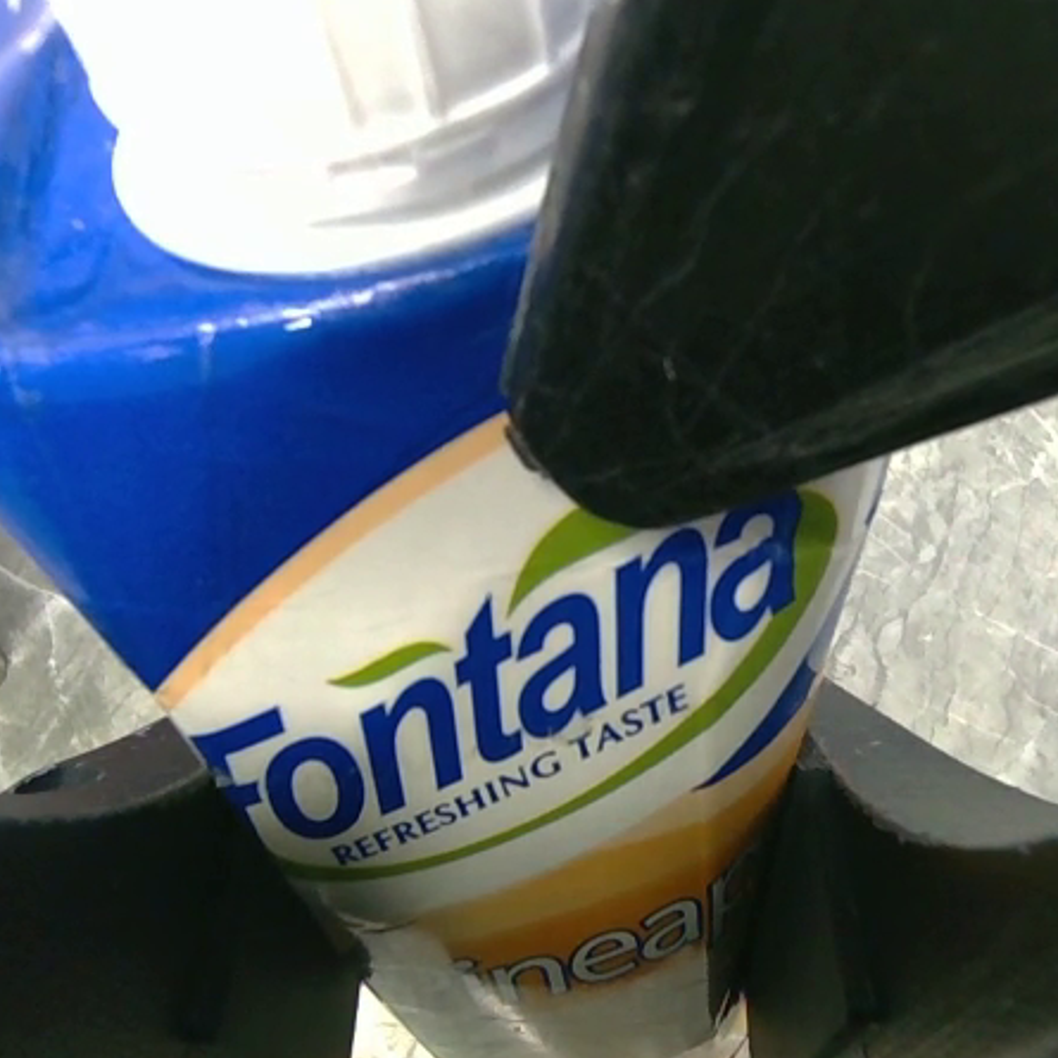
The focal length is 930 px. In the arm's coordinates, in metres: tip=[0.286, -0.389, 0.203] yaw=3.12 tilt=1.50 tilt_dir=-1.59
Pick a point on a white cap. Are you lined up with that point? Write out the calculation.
White cap: at (329, 101)
Going straight down, the gripper lands at: (592, 890)
Error right in the picture ≈ -0.006 m
Error up in the picture ≈ -0.028 m (measured in the arm's xy plane; from this camera angle, the point appears above the landing spot)
Picture right, in the arm's axes = (cos(yaw), sin(yaw)) = (cos(3.12), sin(3.12)) = (-1.000, 0.022)
Picture up, in the arm's axes = (-sin(yaw), cos(yaw)) = (-0.022, -1.000)
Move = error right × picture right + error up × picture up = -0.006 × (-1.000, 0.022) + (-0.028) × (-0.022, -1.000) = (0.007, 0.028) m
Target = tip + move = (0.286, -0.389) + (0.007, 0.028) = (0.293, -0.361) m
Length of the move = √(0.007² + 0.028²) = 0.029 m
Lined up (within 0.02 m)? 0.029 ≥ 0.02, so no
